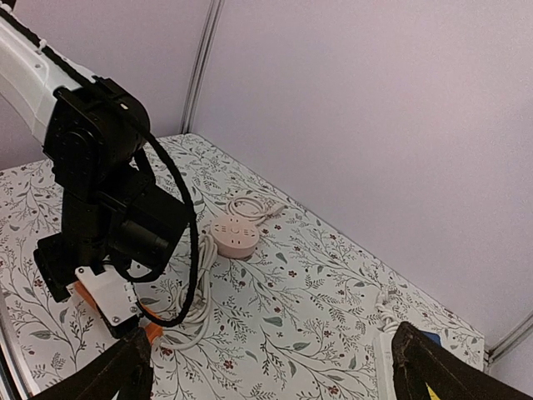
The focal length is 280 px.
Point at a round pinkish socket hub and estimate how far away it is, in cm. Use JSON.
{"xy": [236, 233], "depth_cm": 55.0}
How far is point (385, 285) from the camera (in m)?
0.588
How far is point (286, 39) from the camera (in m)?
0.667
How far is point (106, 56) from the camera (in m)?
0.612
